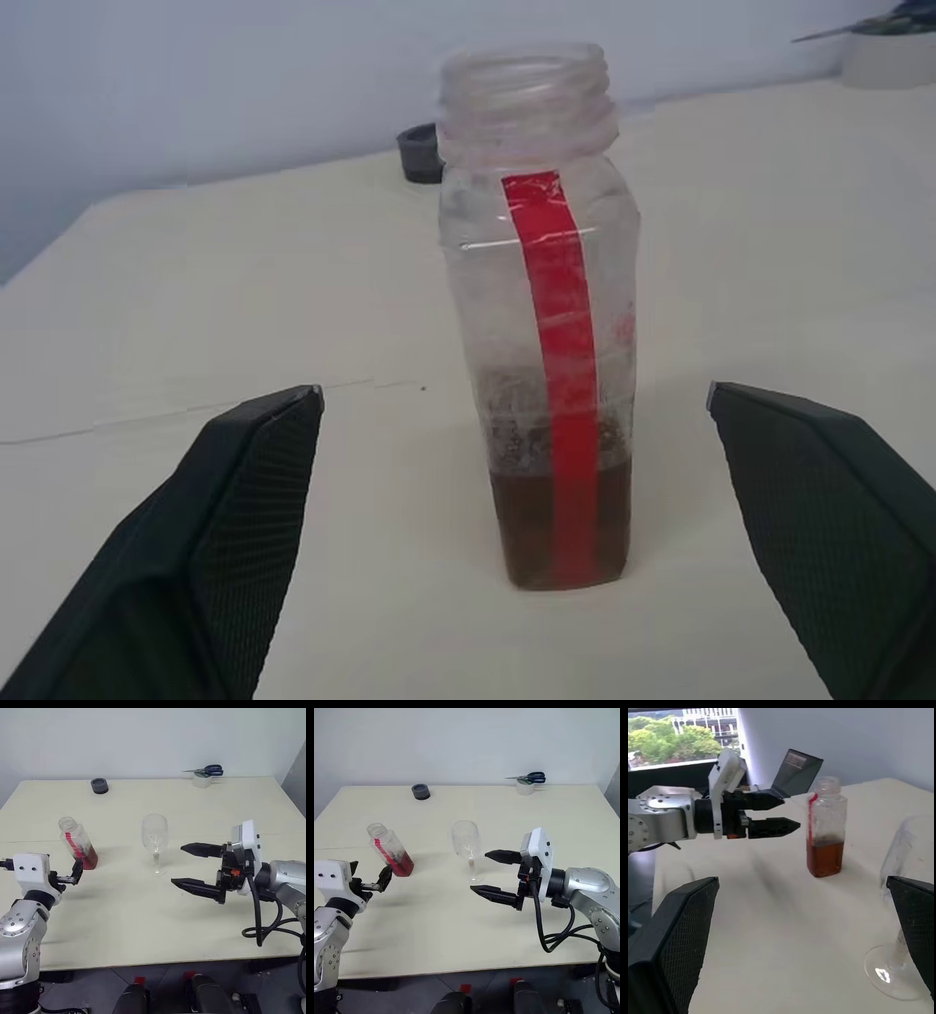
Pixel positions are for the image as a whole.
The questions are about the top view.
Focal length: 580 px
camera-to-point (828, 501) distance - 3 inches
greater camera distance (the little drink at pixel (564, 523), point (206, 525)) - The little drink at pixel (564, 523)
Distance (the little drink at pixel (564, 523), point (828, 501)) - 4 inches
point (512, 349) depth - 6 inches
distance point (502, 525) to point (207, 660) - 5 inches
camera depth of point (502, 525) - 7 inches
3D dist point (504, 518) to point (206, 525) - 5 inches
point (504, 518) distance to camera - 7 inches
